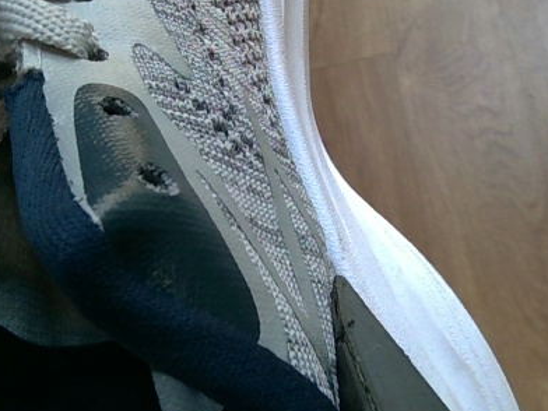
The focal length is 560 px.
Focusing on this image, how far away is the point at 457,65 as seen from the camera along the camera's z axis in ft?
1.844

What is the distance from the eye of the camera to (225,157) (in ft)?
0.277

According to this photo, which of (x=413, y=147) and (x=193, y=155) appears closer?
(x=193, y=155)

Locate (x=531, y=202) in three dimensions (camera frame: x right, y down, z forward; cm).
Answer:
(23.9, -0.3, 51.5)

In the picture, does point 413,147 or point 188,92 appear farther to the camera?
point 413,147

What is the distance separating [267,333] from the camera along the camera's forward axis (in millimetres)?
72

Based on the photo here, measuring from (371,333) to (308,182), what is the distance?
48 mm

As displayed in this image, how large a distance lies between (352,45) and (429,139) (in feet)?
0.474

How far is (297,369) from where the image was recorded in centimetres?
6.9

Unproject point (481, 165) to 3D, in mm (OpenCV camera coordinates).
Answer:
(199, -38, 532)

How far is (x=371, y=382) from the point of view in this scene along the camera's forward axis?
7.3 cm

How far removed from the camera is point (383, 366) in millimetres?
75

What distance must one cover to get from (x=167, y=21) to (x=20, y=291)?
0.053 metres

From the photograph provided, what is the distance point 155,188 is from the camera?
0.069 m

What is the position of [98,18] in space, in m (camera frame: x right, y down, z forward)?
(-0.027, -0.029, 0.084)

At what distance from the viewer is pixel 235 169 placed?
0.085 meters

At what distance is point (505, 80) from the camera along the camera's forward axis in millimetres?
544

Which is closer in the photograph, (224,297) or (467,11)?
(224,297)

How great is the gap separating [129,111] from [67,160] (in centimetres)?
1.2

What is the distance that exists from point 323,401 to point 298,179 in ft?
0.161

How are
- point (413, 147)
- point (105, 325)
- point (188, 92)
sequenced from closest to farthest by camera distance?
1. point (105, 325)
2. point (188, 92)
3. point (413, 147)

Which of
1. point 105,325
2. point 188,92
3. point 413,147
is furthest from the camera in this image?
point 413,147

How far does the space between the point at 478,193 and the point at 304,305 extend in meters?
0.488
